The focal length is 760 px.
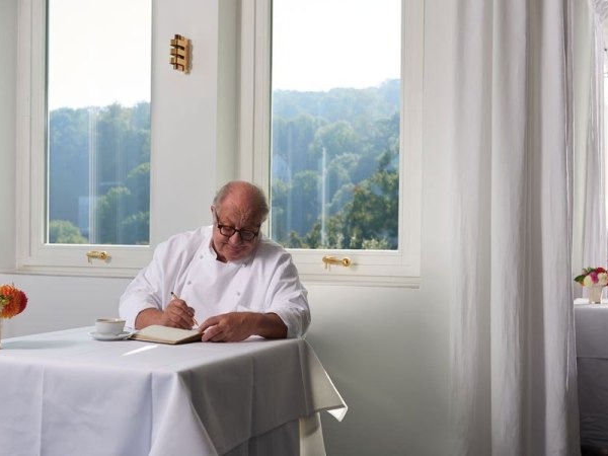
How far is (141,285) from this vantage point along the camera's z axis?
2.97 m

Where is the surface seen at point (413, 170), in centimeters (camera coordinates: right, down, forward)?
(49, -26, 338)

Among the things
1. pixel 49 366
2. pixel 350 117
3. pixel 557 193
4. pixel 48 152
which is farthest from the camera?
pixel 48 152

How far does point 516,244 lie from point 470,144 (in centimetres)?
44

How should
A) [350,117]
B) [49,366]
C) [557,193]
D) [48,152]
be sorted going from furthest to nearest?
[48,152] > [350,117] > [557,193] > [49,366]

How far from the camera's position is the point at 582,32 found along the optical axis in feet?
16.8

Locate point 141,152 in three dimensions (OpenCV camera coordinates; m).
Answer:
(-0.84, -0.39, 3.90)

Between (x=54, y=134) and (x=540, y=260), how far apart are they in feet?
8.77

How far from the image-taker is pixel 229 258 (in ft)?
9.38

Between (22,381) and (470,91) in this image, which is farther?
(470,91)

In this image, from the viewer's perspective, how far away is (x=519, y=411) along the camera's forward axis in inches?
116

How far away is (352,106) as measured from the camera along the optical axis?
356 centimetres

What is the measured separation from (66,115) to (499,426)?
275 cm

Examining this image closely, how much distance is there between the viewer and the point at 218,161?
3.57m

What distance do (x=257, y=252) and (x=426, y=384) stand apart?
947 millimetres

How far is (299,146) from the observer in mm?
3649

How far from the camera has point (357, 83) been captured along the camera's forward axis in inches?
140

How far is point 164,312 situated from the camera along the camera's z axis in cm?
264

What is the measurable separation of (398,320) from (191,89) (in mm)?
1487

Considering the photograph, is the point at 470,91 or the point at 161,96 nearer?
the point at 470,91

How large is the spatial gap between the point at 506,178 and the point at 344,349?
39.5 inches

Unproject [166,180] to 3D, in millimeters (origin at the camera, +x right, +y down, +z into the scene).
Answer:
(-675, -231, 3707)

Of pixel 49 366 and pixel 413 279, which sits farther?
pixel 413 279
